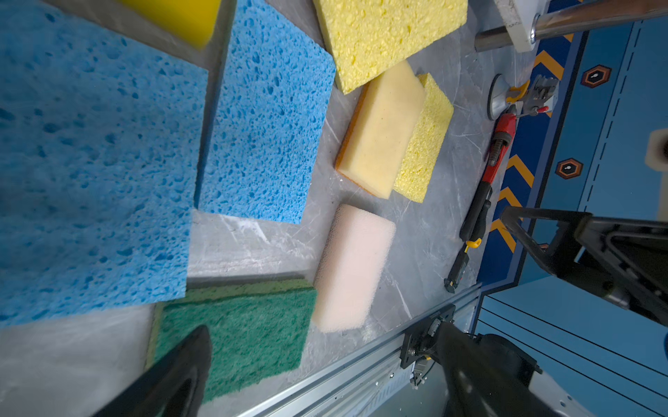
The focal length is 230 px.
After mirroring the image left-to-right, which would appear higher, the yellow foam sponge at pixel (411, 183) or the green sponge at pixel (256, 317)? the yellow foam sponge
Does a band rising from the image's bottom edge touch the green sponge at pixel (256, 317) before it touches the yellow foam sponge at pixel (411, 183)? yes
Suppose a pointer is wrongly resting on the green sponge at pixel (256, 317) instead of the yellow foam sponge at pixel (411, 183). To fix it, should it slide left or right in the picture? right
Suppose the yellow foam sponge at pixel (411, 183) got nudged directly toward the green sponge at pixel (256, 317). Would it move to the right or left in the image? left
